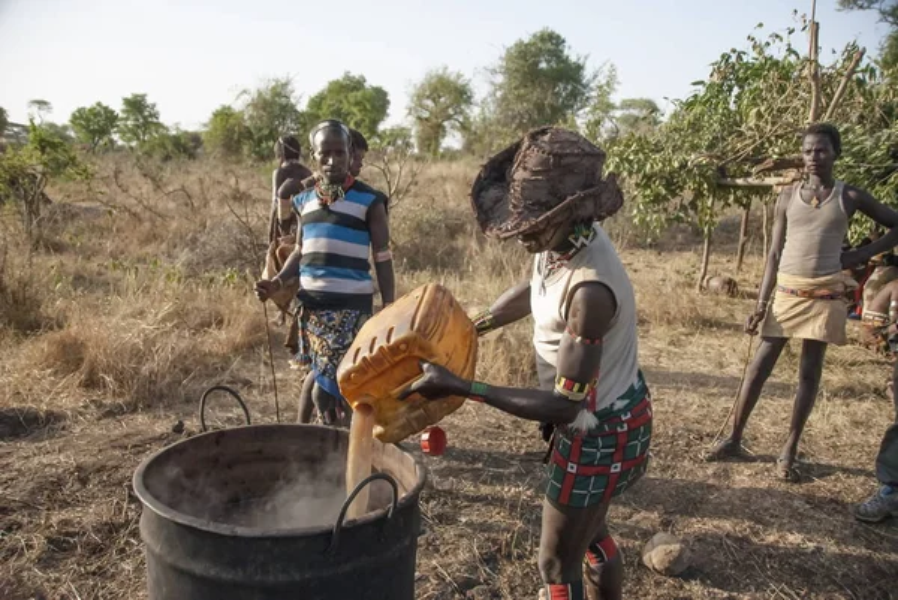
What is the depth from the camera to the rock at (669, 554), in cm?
267.4
